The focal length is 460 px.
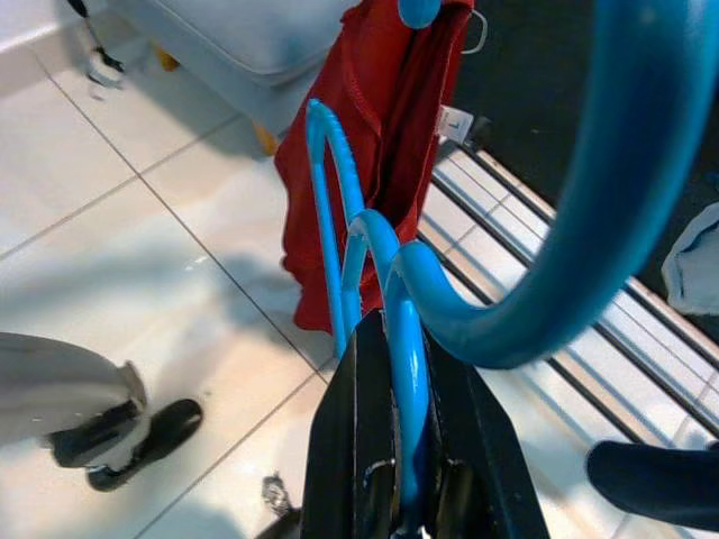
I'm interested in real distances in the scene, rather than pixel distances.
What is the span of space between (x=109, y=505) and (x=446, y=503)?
78.2 centimetres

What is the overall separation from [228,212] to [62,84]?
0.49 meters

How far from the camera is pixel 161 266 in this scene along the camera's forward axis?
0.86m

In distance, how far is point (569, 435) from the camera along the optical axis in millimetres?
797

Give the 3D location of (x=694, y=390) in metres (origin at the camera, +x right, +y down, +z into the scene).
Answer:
(0.634, 0.241, 0.842)

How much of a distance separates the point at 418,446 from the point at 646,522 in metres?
0.94

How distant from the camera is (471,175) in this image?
101.3cm

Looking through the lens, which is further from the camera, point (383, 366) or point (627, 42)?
point (383, 366)

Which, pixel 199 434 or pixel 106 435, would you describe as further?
pixel 199 434

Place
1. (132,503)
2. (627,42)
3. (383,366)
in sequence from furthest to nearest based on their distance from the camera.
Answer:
(132,503), (383,366), (627,42)

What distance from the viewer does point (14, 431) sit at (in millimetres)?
382

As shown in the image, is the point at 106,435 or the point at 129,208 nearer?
the point at 106,435

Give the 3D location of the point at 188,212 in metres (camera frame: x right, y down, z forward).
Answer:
(-0.345, -0.101, 0.912)

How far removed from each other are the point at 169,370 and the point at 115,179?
41.5cm

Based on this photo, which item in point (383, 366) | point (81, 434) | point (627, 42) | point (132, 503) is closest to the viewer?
point (627, 42)

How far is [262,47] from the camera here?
2.185 feet

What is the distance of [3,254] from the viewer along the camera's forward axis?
821 millimetres

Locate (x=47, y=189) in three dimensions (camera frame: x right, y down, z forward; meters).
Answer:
(-0.615, -0.145, 0.887)

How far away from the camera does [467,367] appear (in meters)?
0.08

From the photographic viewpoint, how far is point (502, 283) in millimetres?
910

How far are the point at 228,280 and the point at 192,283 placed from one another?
0.219ft

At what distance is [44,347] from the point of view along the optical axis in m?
0.39

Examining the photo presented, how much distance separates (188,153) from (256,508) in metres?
0.70
